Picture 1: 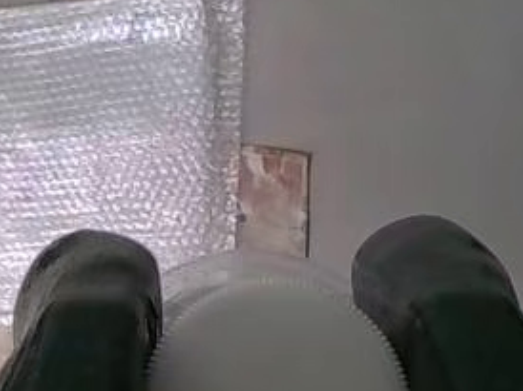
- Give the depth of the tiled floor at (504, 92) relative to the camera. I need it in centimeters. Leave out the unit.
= 61.8
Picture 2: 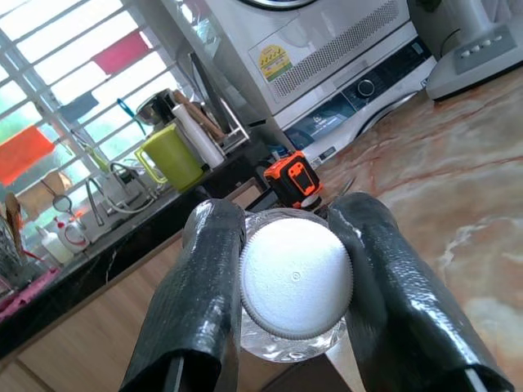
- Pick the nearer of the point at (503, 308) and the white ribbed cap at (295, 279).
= white ribbed cap at (295, 279)
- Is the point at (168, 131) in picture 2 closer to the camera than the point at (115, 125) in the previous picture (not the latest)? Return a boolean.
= False
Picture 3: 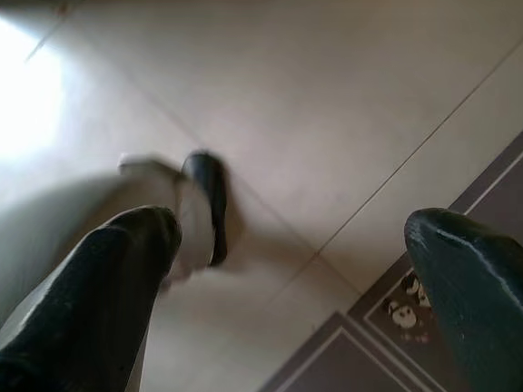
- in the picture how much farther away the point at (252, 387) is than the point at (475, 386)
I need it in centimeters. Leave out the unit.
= 61.2
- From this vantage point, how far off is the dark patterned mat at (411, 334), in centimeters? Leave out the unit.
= 66.9
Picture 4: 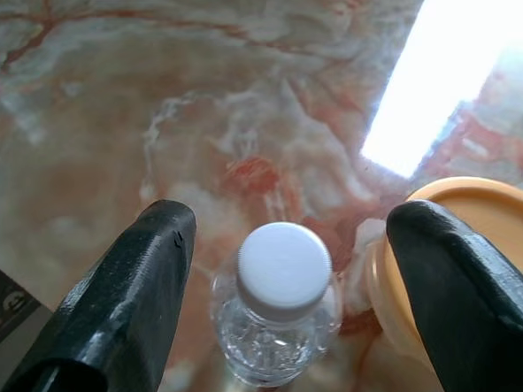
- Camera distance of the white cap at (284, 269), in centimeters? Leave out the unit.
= 9.8
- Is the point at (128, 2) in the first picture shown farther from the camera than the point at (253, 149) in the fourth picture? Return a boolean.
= True
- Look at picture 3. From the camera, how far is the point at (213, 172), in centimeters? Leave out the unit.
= 61.4
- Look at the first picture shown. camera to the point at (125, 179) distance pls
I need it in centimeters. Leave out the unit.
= 67.7
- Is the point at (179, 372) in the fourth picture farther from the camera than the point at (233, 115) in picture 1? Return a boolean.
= False
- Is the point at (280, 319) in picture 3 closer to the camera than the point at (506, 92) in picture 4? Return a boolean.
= False
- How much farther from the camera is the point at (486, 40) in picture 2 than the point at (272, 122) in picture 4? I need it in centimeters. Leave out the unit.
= 34.5
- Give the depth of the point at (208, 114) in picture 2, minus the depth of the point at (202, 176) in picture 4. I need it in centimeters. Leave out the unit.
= 80.0
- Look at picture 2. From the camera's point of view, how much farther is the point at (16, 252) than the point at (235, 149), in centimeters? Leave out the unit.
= 19.7
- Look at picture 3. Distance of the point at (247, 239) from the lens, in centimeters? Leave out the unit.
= 65.1
